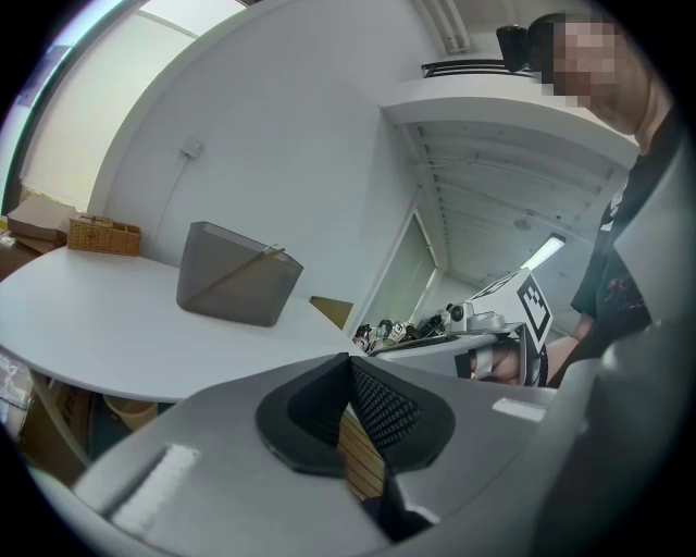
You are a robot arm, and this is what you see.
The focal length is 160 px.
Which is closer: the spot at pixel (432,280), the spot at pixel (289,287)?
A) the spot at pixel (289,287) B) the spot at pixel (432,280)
A

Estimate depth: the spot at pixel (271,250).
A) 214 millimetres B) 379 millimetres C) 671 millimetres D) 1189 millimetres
C

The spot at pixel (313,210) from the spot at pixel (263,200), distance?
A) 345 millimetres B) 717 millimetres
A

